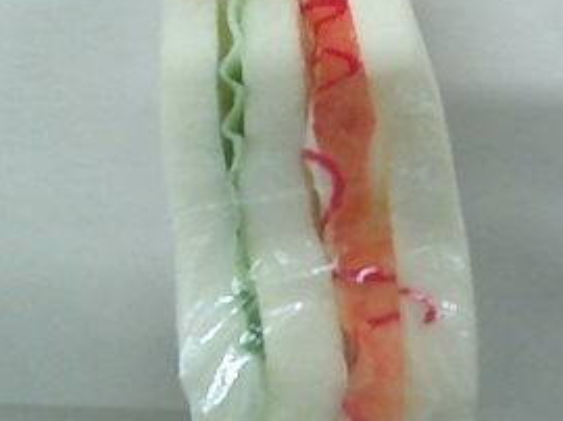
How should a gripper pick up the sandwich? Hold it lightly across the outer slices so that the layers don't get squashed or slide apart.
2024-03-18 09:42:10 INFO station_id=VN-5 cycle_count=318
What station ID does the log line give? VN-5
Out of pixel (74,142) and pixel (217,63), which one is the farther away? pixel (74,142)
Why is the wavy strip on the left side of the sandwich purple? The wavy strip isn't purple; it is green.
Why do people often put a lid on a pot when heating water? A lid keeps heat and steam in, so the water boils sooner.
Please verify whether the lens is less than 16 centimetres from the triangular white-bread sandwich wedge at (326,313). yes
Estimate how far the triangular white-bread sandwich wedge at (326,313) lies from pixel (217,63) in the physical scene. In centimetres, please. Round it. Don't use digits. five centimetres
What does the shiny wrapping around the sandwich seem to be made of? Clear plastic film
